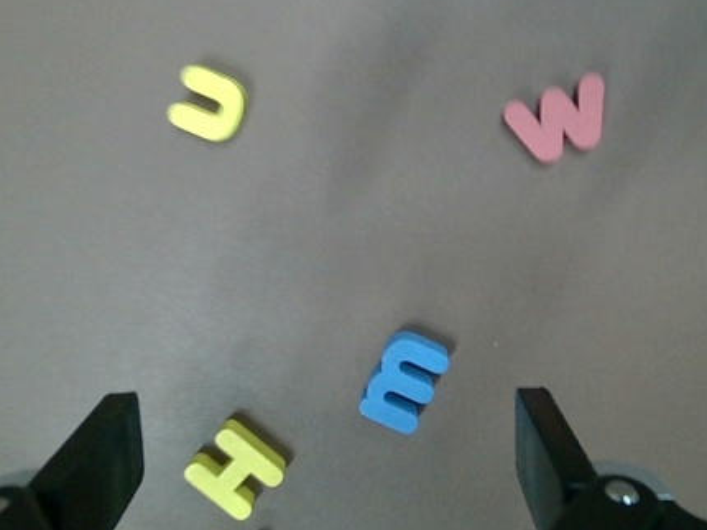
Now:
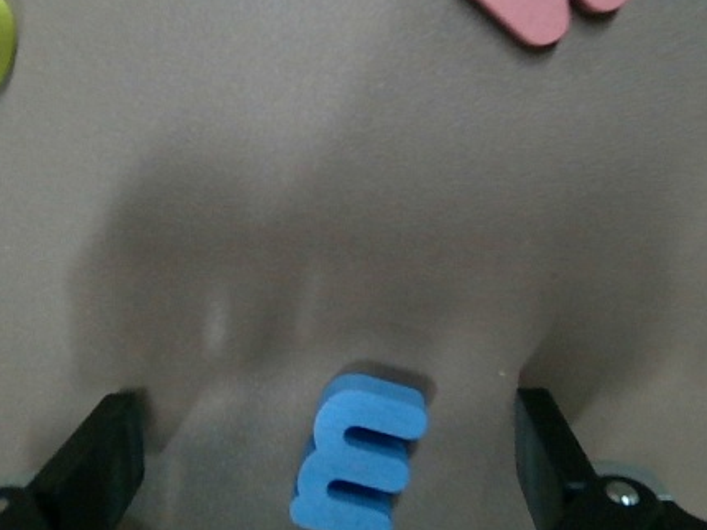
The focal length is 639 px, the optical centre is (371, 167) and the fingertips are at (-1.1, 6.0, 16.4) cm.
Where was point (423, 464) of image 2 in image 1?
[441, 391]
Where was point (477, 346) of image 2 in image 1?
[484, 325]
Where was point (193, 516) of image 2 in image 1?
[296, 399]
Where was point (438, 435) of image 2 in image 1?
[453, 374]
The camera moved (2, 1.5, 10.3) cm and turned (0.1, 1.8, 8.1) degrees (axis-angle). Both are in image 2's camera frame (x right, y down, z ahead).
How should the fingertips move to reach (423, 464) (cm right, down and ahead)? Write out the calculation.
In image 1: (441, 391)
Lens distortion: small
Corrected for the turn = (441, 391) rotated by (-0.1, -1.8, -8.1) degrees = (452, 381)
Shift in y = 381 - 464 = -83 px
Pixels from centre = 381 - 167 = 214 px
Depth = (focal length × move down - pixels from centre × move ahead) / shift = (639 × 1.5 - 214 × 10.3) / (-83) = (958.5 - 2204.2) / (-83) = -1245.7 / (-83) = 15.0 cm
Right of the camera = (x - centre x) × depth / focal length = (423 - 371) × 15.0 / 639 = 1.2 cm
Down from the camera = (y - centre y) × depth / focal length = (464 - 167) × 15.0 / 639 = 7.0 cm
Offset = (right, down, depth) - fingertips = (1.2, 7.0, 15.0) - (-1.1, 6.0, 16.4) = (2.3, 1.0, -1.4) cm
Between the fingers? maybe
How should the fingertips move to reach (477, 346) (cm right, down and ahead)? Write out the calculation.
In image 1: (484, 325)
Lens distortion: small
Corrected for the turn = (484, 325) rotated by (-0.1, -1.8, -8.1) degrees = (485, 309)
Shift in y = 309 - 346 = -37 px
Pixels from centre = 309 - 167 = 142 px
Depth = (focal length × move down - pixels from centre × move ahead) / shift = (639 × 1.5 - 142 × 10.3) / (-37) = (958.5 - 1462.6) / (-37) = -504.1 / (-37) = 13.6 cm
Right of the camera = (x - centre x) × depth / focal length = (477 - 371) × 13.6 / 639 = 2.3 cm
Down from the camera = (y - centre y) × depth / focal length = (346 - 167) × 13.6 / 639 = 3.8 cm
Offset = (right, down, depth) - fingertips = (2.3, 3.8, 13.6) - (-1.1, 6.0, 16.4) = (3.4, -2.2, -2.8) cm
Between the fingers? no
